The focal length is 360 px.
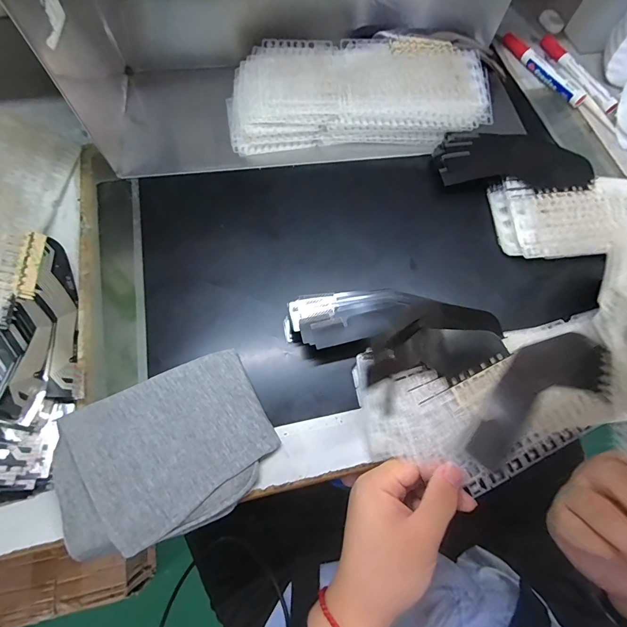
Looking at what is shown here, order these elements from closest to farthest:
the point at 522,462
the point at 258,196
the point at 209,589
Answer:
the point at 522,462 → the point at 258,196 → the point at 209,589

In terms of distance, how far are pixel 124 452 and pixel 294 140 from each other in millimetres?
349

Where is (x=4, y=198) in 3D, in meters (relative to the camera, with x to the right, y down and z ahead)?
(-0.281, -0.105, 0.324)

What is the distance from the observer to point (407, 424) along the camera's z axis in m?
0.273

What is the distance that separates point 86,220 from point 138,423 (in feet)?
0.719

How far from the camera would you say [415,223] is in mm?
377

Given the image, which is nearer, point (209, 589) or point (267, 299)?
point (267, 299)

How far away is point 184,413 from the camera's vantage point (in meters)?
0.284

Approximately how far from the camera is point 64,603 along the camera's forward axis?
75.3cm

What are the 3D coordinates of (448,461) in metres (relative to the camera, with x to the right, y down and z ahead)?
(0.101, 0.111, 0.267)

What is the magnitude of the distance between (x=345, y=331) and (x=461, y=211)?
0.205 metres

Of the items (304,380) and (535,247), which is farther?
(535,247)

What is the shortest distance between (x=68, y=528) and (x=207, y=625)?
0.326 metres

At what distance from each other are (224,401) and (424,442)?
15.8 cm

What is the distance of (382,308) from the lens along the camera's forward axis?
0.290 m

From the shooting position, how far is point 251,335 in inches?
12.50

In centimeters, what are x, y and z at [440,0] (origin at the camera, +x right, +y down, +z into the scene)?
(15.2, -37.3, 42.5)

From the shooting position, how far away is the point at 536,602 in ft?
1.194

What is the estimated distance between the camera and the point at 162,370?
0.297 metres

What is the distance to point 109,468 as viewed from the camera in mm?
268

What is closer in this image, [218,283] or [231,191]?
[218,283]

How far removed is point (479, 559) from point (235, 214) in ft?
1.566

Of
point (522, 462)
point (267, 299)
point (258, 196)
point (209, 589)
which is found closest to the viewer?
point (522, 462)
